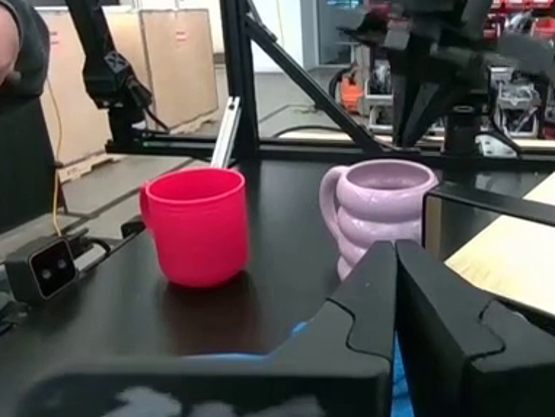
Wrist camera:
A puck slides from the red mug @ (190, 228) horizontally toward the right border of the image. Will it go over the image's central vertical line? yes
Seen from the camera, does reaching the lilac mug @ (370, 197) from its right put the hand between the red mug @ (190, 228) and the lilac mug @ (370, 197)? no
